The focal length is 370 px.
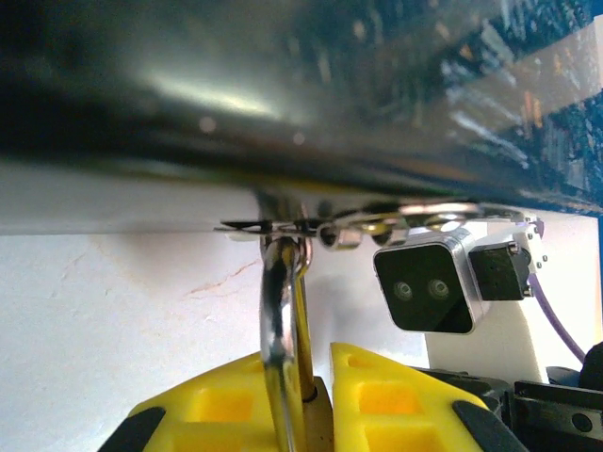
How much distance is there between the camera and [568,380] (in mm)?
194

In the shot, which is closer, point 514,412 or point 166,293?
point 166,293

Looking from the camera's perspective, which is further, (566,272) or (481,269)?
(566,272)

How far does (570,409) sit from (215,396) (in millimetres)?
140

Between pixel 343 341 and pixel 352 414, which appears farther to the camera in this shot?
pixel 343 341

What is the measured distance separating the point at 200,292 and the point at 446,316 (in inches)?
4.00

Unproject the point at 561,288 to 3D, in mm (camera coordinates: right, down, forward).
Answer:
(376, 92, 532)

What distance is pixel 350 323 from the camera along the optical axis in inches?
8.70

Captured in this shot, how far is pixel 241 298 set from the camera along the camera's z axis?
0.155 meters

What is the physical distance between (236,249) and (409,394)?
0.099m

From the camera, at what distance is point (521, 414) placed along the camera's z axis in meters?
0.148

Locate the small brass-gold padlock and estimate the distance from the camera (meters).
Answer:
(276,320), 0.061 meters

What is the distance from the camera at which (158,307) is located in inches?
4.96

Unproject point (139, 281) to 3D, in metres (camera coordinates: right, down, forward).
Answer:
(-0.053, 0.018, 0.121)

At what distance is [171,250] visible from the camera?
0.131 m

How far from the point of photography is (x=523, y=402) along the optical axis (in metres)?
0.149

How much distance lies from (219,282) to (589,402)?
0.483ft

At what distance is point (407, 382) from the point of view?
0.233 ft
